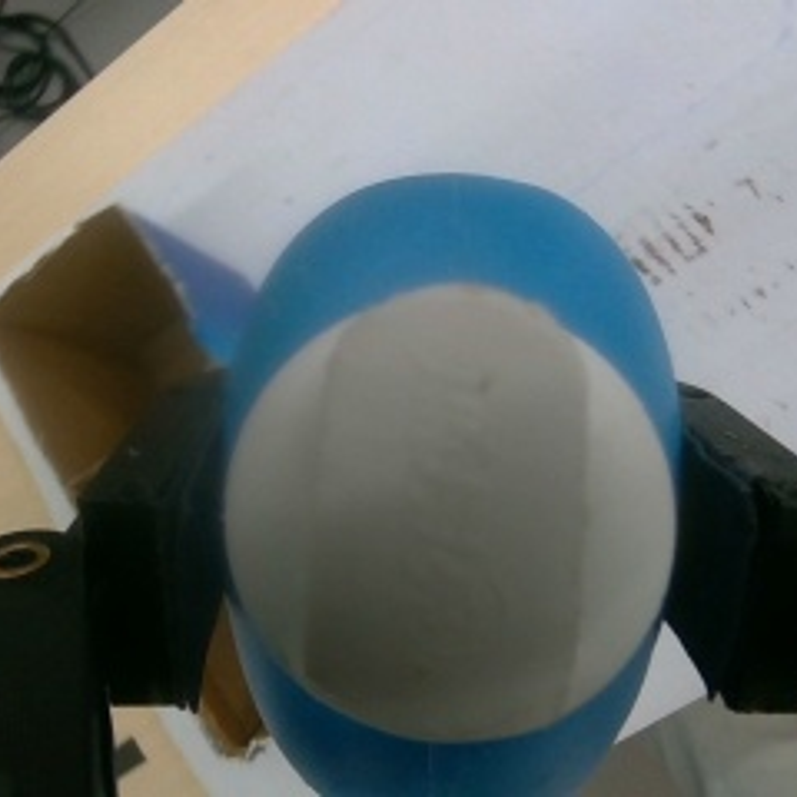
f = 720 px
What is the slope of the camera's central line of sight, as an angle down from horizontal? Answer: 79 degrees
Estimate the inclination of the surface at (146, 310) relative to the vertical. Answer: 0 degrees
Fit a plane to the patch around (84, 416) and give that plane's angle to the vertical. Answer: 3 degrees
